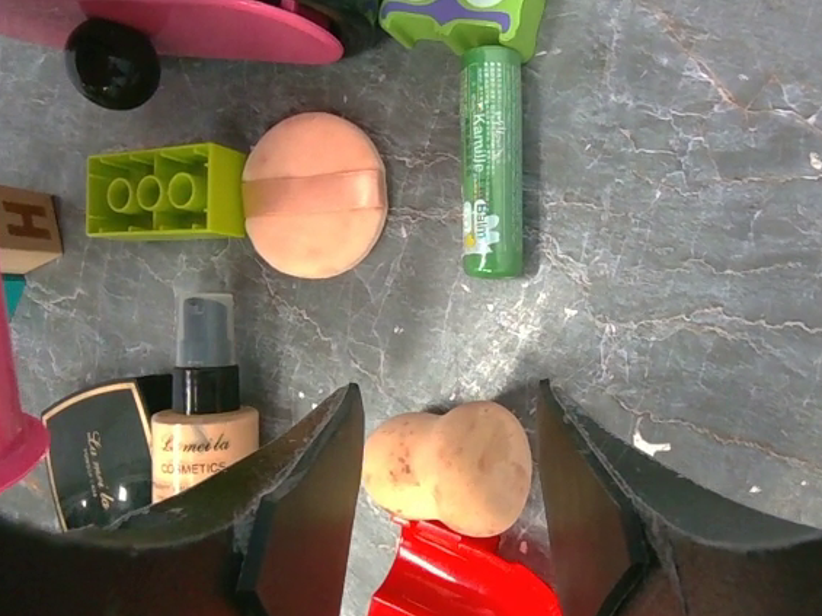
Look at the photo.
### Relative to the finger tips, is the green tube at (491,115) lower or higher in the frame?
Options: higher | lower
higher

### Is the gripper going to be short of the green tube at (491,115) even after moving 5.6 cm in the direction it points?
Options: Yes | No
Yes

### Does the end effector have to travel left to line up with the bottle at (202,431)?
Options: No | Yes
Yes

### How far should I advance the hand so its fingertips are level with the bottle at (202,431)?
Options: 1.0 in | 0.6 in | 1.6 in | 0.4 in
1.0 in

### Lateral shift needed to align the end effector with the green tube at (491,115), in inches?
0.5 in right

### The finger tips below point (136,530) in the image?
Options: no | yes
no

